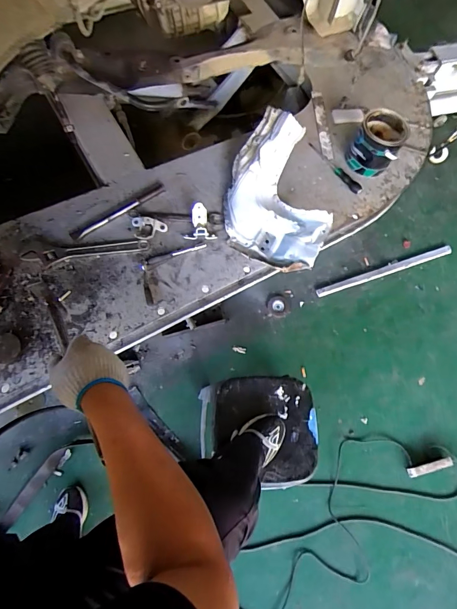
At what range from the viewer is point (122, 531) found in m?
0.389

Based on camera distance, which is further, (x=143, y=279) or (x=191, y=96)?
(x=191, y=96)

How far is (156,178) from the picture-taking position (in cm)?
119.9

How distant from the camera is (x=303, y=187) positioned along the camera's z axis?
1.273 meters

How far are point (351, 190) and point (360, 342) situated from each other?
2.236 feet

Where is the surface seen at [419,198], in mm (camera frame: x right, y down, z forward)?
(1050, -586, 1985)

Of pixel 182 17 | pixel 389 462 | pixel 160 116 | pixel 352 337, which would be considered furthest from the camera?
pixel 160 116

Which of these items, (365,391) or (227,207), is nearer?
(227,207)

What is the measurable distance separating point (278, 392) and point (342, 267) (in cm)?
91.4

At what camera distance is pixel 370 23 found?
0.870 metres

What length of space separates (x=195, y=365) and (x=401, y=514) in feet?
3.167

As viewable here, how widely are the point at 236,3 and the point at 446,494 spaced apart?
219.9cm

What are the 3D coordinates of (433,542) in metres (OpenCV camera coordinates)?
(0.748, 0.870, 1.317)

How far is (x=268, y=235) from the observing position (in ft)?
3.744

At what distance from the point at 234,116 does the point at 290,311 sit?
1209 mm

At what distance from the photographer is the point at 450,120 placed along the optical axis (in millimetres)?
1917

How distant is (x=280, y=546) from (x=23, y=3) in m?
1.638

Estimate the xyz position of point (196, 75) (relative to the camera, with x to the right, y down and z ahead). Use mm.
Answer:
(-85, -611, 959)

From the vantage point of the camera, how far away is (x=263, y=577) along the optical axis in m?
1.246

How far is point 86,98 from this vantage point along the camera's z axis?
123.7 cm

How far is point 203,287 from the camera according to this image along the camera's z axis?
1.078 meters

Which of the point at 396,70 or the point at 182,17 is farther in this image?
the point at 396,70

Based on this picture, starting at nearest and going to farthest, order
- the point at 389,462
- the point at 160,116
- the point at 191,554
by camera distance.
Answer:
the point at 191,554 → the point at 389,462 → the point at 160,116
